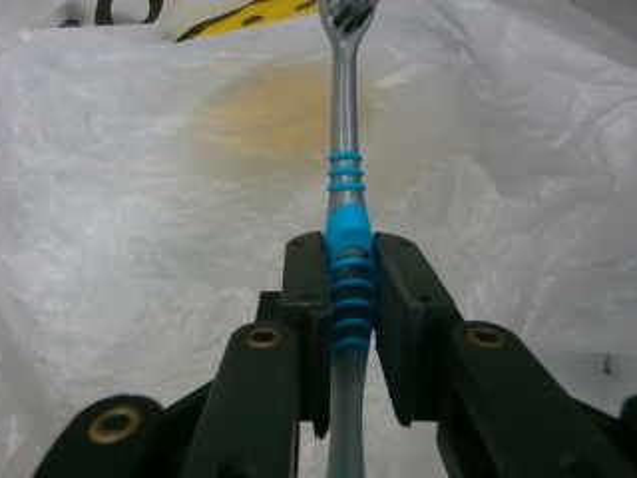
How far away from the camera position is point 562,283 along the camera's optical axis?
0.22m

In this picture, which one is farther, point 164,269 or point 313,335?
point 164,269

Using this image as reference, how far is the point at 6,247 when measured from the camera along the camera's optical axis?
0.21 m

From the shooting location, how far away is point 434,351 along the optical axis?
7.5 cm

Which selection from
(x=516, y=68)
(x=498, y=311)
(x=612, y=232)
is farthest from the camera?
(x=516, y=68)

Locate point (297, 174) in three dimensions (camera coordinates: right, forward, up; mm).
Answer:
(-12, 246, 37)

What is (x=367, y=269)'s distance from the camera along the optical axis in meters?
0.10

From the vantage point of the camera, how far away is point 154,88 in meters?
0.28

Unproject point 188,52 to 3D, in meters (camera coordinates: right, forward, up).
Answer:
(-0.089, 0.292, 0.127)

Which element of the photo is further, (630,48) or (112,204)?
(630,48)

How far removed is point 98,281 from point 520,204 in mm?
227

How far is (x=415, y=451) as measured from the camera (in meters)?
0.18

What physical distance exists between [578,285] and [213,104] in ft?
0.76

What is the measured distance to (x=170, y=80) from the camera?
0.915 ft

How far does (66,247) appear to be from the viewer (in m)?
0.22

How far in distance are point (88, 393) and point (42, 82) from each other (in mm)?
205

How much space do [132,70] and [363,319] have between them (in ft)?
0.85
